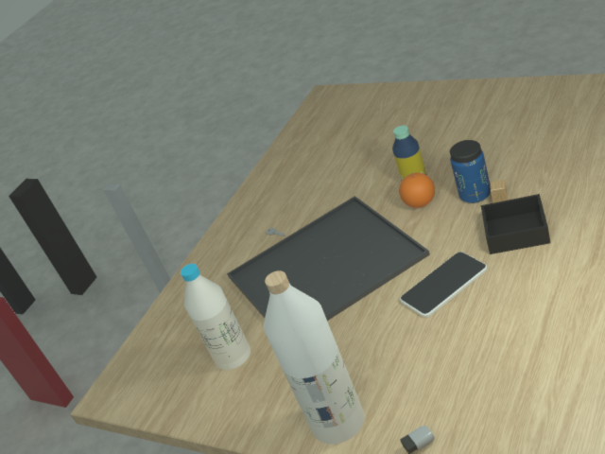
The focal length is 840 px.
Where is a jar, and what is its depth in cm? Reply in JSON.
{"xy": [470, 171], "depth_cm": 159.9}
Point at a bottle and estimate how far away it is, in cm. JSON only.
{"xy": [311, 361], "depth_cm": 119.2}
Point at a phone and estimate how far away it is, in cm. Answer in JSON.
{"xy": [443, 284], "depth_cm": 148.9}
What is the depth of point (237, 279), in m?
1.687
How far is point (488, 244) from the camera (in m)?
1.510
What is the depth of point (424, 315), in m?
1.446
